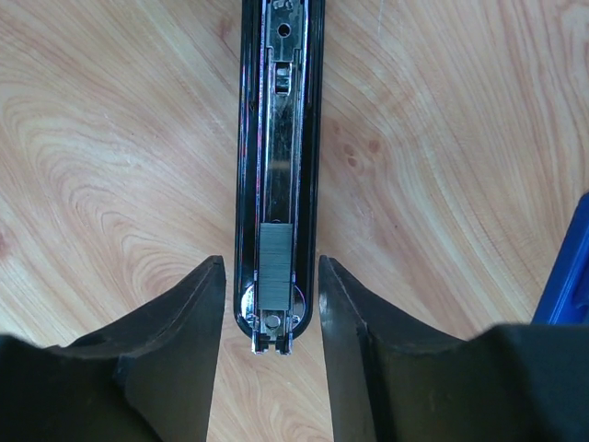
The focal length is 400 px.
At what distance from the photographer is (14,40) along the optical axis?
15.3 centimetres

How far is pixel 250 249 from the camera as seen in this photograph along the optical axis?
0.153m

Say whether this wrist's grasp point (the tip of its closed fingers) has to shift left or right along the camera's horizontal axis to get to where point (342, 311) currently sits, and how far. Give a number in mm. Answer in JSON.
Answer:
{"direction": "right", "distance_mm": 26}

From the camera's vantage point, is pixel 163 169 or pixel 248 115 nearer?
pixel 248 115

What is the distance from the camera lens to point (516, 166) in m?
0.177

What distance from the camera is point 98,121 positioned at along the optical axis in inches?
6.39

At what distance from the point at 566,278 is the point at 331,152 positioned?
0.120m

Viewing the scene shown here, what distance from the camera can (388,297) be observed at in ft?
0.623

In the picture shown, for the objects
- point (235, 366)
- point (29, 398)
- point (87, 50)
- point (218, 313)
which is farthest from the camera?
point (235, 366)

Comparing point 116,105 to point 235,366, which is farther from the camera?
point 235,366

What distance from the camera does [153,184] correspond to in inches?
6.70

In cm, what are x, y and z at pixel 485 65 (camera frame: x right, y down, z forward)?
(7.8, -6.4, 16.6)

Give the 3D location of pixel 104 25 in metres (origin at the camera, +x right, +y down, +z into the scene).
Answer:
(-0.077, -0.079, 0.153)

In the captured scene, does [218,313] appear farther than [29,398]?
Yes

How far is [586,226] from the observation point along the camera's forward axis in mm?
178

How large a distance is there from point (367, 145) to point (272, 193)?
0.052 metres

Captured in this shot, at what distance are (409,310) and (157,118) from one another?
0.145 m

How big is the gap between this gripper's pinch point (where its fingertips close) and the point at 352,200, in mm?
56

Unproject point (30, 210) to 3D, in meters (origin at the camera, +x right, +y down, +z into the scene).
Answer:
(-0.119, -0.005, 0.170)

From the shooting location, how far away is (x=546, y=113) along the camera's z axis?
0.565 feet

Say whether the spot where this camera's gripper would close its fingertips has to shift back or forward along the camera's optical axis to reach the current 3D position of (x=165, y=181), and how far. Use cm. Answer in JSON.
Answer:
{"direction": "forward", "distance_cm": 2.2}

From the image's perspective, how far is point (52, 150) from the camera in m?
0.164

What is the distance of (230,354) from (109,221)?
8.6 cm

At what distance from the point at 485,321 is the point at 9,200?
0.229 meters

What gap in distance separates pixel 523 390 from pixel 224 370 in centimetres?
18.0

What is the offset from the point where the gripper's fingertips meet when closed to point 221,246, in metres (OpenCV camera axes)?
(-0.019, -0.006, 0.030)

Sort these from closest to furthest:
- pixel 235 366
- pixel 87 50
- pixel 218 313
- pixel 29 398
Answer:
pixel 29 398 → pixel 218 313 → pixel 87 50 → pixel 235 366
